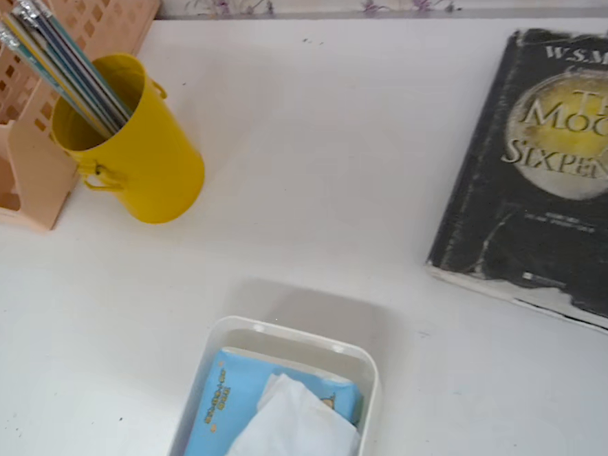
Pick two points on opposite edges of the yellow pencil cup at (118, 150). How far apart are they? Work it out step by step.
True span: about 9.1 cm
Opposite edges: (82, 176), (172, 114)
Span in pixels = sqrt((172 - 82)^2 + (176 - 114)^2) = 109 px
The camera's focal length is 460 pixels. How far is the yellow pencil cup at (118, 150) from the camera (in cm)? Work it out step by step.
Distance = focal length * true span / span in pixels = 460 * 9.1 / 109 = 38.4 cm
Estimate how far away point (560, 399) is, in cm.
30.8
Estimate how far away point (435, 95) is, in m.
0.421
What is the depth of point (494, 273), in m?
0.329
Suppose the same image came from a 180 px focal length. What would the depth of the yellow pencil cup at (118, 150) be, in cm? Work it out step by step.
Distance = focal length * true span / span in pixels = 180 * 9.1 / 109 = 15.0 cm
